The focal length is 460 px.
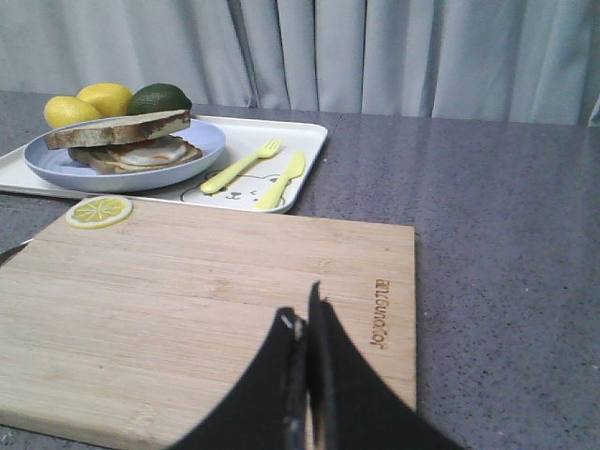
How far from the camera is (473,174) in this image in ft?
1.811

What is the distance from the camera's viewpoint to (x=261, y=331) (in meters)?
0.308

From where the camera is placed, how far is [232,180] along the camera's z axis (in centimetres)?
53.8

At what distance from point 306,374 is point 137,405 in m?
0.205

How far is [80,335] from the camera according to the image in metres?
0.309

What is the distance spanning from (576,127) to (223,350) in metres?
0.641

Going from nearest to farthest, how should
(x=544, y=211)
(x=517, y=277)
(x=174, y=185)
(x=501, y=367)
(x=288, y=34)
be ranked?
(x=501, y=367)
(x=517, y=277)
(x=544, y=211)
(x=174, y=185)
(x=288, y=34)

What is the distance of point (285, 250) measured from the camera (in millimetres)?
389

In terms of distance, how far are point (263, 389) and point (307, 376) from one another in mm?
20

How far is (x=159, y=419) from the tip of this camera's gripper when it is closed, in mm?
176

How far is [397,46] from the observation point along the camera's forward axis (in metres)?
0.699

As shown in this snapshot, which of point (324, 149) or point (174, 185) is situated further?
point (324, 149)

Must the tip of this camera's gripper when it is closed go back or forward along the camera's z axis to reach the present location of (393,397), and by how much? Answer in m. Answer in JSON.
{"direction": "back", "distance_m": 0.042}

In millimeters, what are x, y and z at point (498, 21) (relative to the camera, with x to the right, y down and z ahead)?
(281, -270, 651)

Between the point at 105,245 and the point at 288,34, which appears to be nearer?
the point at 105,245

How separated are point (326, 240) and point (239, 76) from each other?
1.496 feet

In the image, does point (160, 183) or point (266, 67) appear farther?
point (266, 67)

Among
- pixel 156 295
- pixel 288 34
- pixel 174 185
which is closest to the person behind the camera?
pixel 156 295

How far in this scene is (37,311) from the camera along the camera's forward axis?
329 millimetres

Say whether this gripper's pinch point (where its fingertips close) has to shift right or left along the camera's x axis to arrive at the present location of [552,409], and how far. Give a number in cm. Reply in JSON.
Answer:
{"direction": "right", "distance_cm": 14.7}

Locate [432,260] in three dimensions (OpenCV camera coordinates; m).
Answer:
(0.118, 0.040, 0.403)

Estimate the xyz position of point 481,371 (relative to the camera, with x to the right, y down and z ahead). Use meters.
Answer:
(0.118, 0.101, 0.298)

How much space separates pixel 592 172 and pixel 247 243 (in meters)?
0.433

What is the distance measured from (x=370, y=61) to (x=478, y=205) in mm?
327

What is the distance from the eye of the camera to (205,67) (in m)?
0.793

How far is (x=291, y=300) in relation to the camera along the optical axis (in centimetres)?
33.5

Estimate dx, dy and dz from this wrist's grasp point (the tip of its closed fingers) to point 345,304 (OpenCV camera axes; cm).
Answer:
(3.2, 3.2, 21.4)
